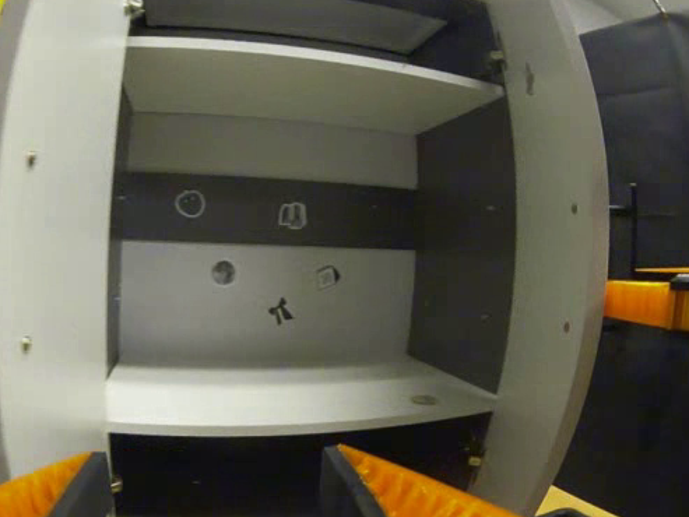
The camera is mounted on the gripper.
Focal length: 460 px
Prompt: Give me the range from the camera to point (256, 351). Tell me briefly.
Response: Around 70.0 centimetres.

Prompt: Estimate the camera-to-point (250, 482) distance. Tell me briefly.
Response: It's roughly 60.2 centimetres from the lens.

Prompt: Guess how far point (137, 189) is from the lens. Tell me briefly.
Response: Estimated at 62.3 centimetres.

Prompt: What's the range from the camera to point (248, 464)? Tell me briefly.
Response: The camera is 66.1 centimetres from point (248, 464).

